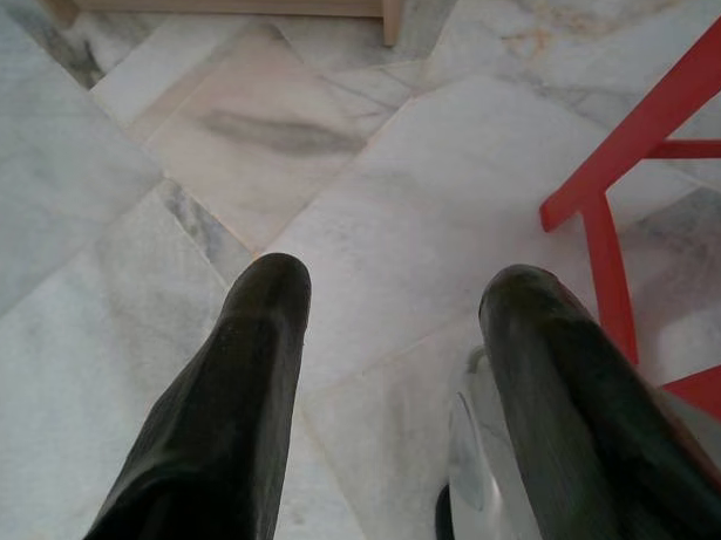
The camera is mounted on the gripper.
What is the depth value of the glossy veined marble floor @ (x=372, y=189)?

That's 65.5 cm.

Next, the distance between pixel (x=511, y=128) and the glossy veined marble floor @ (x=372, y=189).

21.8 cm or so.

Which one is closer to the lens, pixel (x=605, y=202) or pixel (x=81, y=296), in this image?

Pixel (x=605, y=202) is nearer.

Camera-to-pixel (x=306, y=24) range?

It's 78.1 cm away.

